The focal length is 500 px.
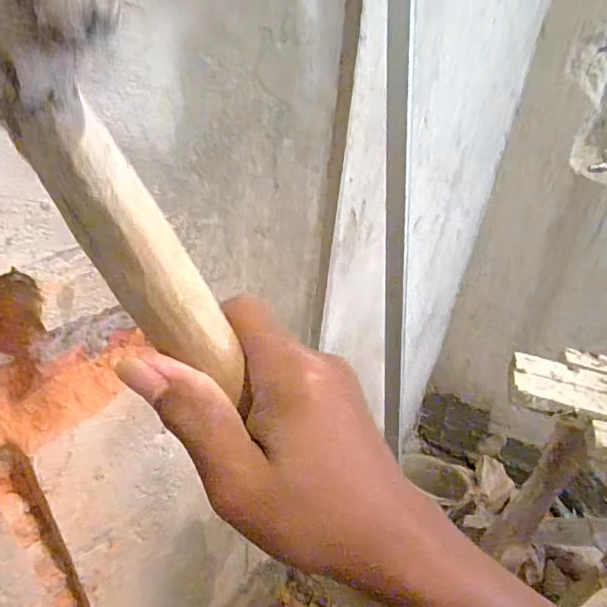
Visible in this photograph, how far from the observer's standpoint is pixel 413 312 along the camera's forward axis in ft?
4.051

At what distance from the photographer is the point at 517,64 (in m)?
1.231

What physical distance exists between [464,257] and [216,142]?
114.1 centimetres

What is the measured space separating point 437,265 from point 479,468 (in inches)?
34.49

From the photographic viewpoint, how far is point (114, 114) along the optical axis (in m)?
0.404

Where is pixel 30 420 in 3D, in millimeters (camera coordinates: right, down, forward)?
(-265, 115, 478)

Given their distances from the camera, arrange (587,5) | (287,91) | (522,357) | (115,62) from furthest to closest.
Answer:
(587,5), (522,357), (287,91), (115,62)

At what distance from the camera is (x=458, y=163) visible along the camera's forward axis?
3.736 ft

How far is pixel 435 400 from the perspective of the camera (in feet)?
5.947

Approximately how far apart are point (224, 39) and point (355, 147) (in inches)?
11.80

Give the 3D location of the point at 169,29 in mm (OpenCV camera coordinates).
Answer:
(-104, -209, 423)

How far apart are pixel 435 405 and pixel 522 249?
0.646 metres

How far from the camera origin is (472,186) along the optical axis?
4.212 ft

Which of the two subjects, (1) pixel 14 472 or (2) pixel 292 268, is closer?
(1) pixel 14 472

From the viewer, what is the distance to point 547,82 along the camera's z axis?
1.268m

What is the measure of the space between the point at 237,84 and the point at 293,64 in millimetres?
86

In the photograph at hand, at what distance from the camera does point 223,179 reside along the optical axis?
20.91 inches

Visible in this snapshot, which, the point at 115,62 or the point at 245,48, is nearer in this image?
the point at 115,62

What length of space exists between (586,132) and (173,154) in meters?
1.217

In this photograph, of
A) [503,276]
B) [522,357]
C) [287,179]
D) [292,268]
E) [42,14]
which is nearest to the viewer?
[42,14]

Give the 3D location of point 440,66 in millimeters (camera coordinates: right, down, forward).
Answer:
(219, -369, 847)

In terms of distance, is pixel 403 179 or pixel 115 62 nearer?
pixel 115 62

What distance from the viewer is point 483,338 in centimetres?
165.7
